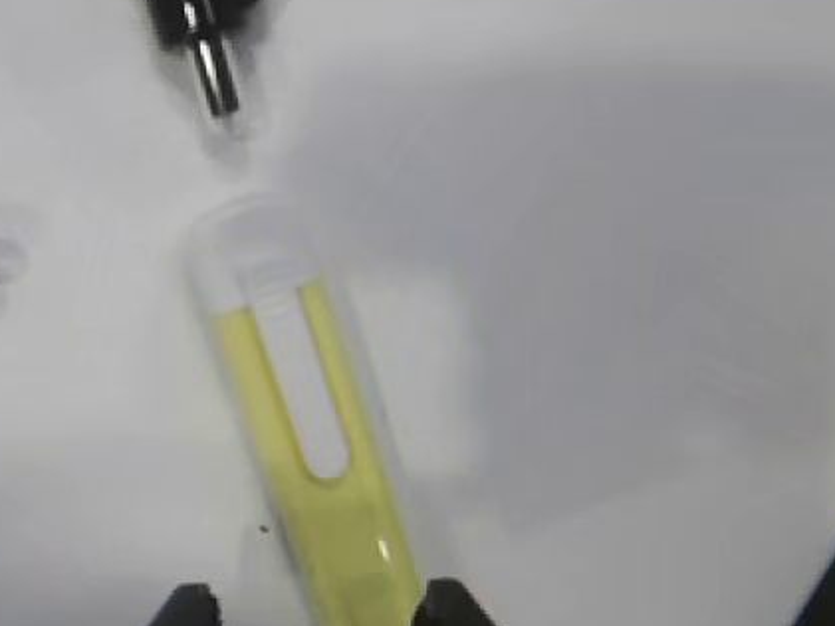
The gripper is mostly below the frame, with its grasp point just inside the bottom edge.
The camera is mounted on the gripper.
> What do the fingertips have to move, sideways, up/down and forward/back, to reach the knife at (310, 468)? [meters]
left 0.000 / up 0.012 / forward 0.015
